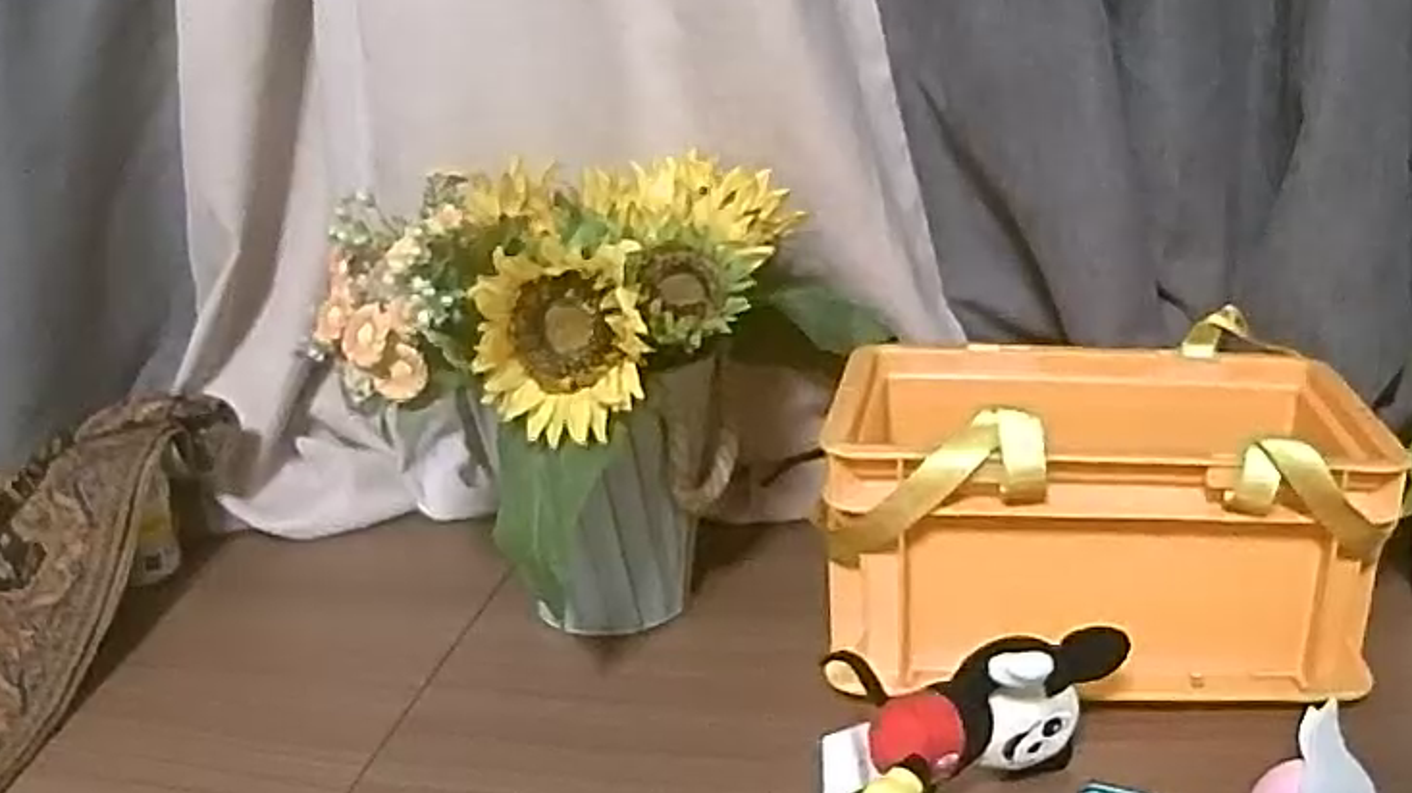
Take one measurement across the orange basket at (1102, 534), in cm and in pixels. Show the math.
Real size ≈ 27.4 cm
Edge pixels: (820, 505), (1389, 540)
Size in pixels = √((1389 − 820)² + (540 − 505)²) = 570 px
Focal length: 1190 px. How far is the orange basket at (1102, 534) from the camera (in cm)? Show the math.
Distance from the camera = focal length × real size ÷ size in pixels = 1190 × 27.4 ÷ 570 = 57.2 cm
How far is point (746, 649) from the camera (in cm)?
65.9
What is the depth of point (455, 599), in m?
0.712
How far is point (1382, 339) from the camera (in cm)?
70.8
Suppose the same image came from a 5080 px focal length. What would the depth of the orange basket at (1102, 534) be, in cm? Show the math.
Distance from the camera = focal length × real size ÷ size in pixels = 5080 × 27.4 ÷ 570 = 244.2 cm
